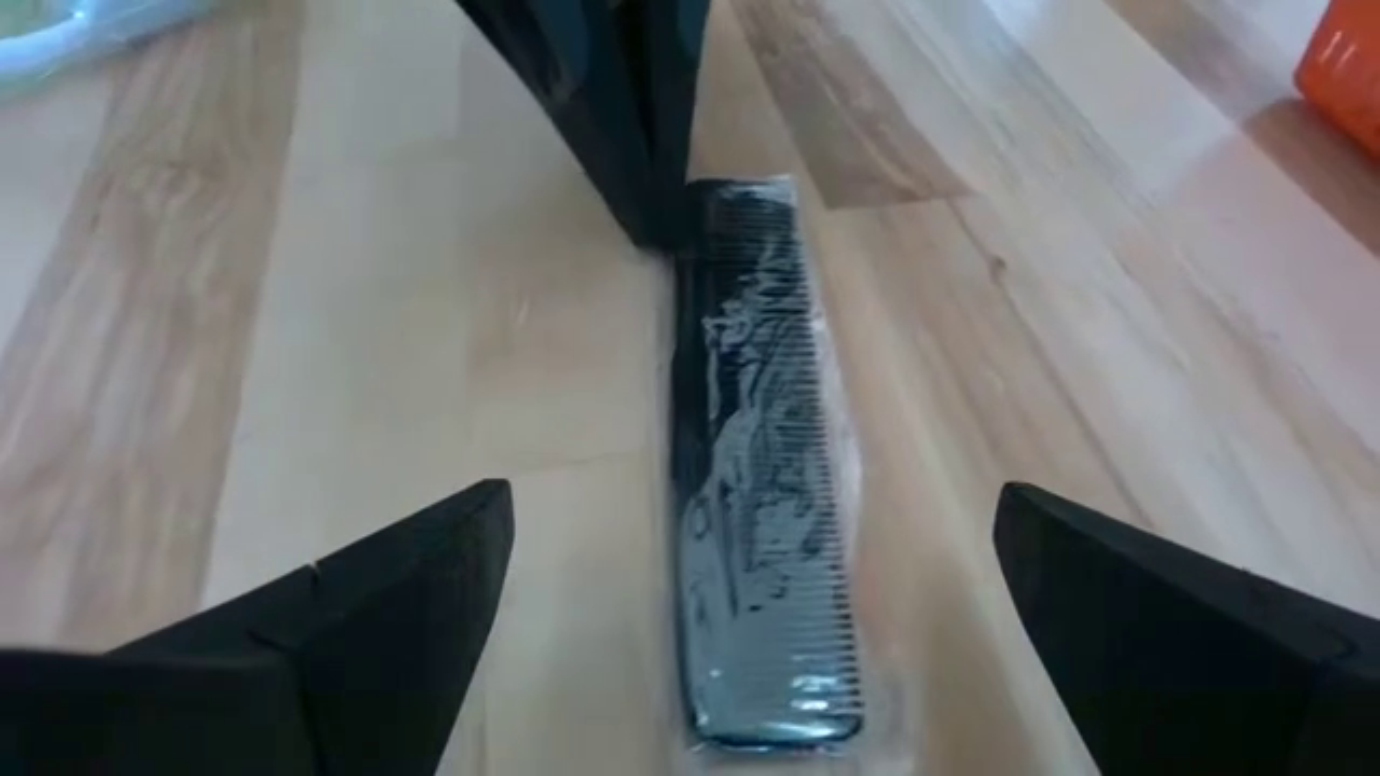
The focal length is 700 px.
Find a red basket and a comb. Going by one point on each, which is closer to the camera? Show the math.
Red basket: at (1340, 72), depth ≈ 19.7 cm
Comb: at (764, 617), depth ≈ 11.4 cm
Compare the depths: 11.4 < 19.7
Answer: comb
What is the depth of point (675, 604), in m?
0.116
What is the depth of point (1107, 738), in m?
0.082
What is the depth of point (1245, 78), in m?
0.216
